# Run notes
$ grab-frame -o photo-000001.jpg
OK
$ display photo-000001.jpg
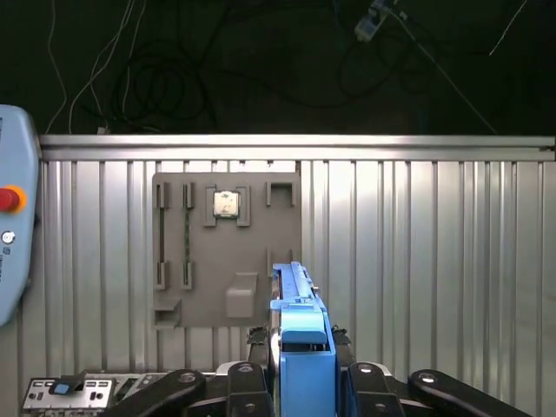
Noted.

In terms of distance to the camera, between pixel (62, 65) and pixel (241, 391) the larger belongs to pixel (62, 65).
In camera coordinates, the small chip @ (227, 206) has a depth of 46.5 cm.
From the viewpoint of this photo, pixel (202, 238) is 47.7 cm away.
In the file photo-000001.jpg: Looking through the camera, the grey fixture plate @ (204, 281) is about 47.9 cm away.
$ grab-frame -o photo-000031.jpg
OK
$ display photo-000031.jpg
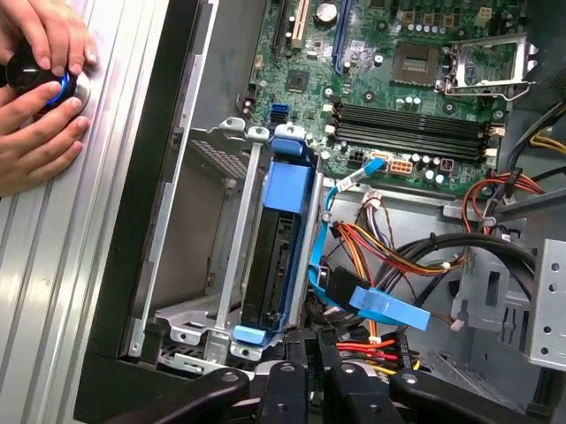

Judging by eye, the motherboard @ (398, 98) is 33.8 cm from the camera.
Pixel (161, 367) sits 18.5 cm from the camera.
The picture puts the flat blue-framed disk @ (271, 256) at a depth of 19.9 cm.
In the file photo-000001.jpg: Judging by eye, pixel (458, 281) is 49.3 cm from the camera.
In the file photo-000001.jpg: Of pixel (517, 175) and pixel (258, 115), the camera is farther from pixel (258, 115).
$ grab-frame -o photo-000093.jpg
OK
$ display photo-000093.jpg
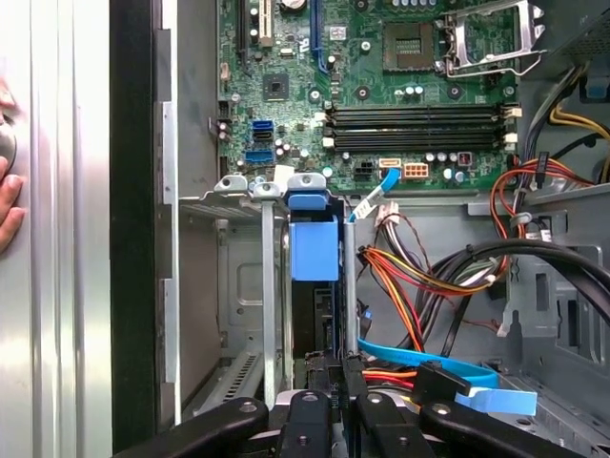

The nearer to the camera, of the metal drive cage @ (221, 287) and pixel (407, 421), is pixel (407, 421).
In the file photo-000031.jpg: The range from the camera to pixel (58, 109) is 37.2 cm.
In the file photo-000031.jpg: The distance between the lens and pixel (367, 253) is 29.0 cm.
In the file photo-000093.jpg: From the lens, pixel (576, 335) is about 30.5 cm away.
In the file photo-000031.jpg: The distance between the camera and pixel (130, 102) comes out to 39.7 cm.
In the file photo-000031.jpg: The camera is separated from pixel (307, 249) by 20.3 cm.
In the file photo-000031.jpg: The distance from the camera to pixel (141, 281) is 19.0 cm.
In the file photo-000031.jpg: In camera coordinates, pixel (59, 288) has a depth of 38.3 cm.
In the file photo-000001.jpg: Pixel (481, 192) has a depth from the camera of 49.3 cm.
